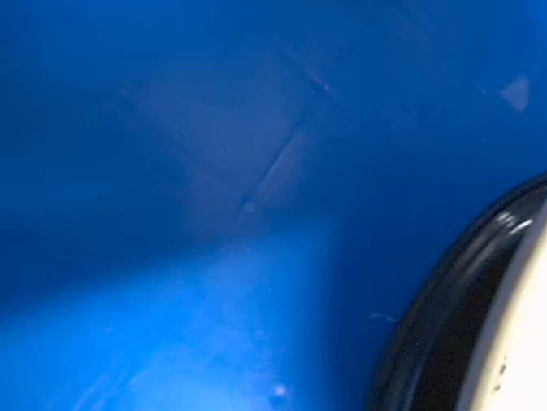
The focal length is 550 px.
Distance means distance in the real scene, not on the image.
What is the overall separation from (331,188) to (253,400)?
5.7cm

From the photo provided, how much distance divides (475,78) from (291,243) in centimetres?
7.6

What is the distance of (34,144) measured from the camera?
144mm

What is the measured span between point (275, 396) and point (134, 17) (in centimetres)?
9.5

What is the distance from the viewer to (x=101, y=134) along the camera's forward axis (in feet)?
0.479

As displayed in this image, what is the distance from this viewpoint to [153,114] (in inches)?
5.83

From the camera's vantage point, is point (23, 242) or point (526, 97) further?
point (526, 97)

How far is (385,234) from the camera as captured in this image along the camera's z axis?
0.160 m

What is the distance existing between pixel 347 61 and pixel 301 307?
0.066 m

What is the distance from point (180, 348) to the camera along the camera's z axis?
0.150 meters

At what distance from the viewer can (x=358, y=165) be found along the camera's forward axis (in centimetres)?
15.8

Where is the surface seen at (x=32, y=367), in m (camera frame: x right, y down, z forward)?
(-0.051, 0.034, 0.145)

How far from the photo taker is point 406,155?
0.161 meters

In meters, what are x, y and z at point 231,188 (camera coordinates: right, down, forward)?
(-0.009, -0.004, 0.151)

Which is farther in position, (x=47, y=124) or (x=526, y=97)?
(x=526, y=97)

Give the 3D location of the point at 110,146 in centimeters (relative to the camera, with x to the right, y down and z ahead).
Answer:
(-3.5, -1.3, 14.7)

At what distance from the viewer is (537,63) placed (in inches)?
6.66

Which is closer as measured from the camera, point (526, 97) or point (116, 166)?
point (116, 166)

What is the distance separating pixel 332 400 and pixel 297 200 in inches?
2.14

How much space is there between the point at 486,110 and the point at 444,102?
0.016m

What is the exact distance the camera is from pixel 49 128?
0.473 ft
